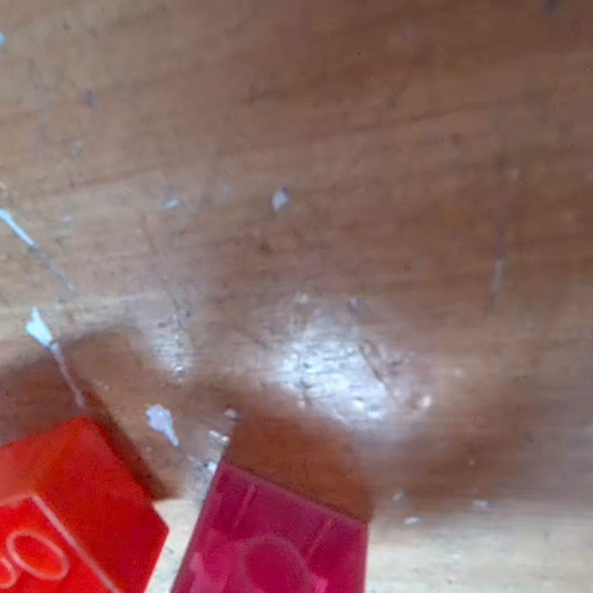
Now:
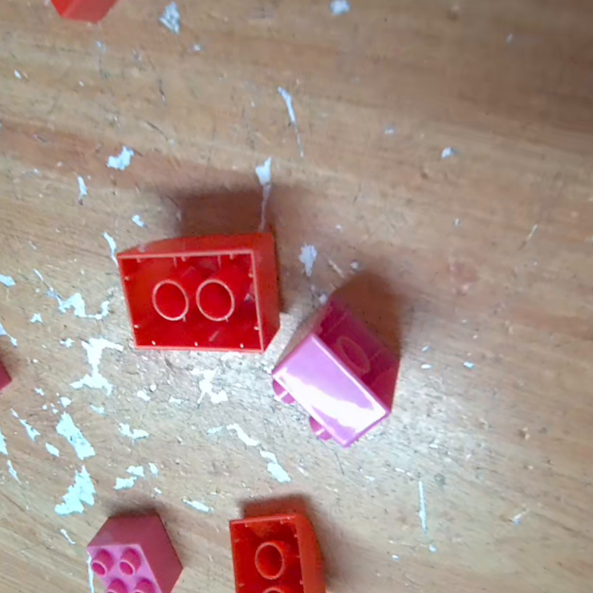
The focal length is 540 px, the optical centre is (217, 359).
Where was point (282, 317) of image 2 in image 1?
[170, 510]
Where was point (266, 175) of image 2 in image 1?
[43, 332]
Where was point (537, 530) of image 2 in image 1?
out of view
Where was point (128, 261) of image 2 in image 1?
out of view
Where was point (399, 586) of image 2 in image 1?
out of view
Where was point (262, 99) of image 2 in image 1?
out of view
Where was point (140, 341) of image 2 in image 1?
out of view
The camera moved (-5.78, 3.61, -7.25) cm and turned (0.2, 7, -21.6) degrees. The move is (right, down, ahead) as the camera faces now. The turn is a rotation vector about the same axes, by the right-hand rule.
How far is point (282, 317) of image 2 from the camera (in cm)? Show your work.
In image 1: (170, 510)
Lens distortion: small, but non-square pixels can throw off triangulation
Depth ≈ 19.0 cm
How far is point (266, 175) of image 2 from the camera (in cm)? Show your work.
In image 1: (43, 332)
Lens distortion: small, but non-square pixels can throw off triangulation
Depth ≈ 17.3 cm
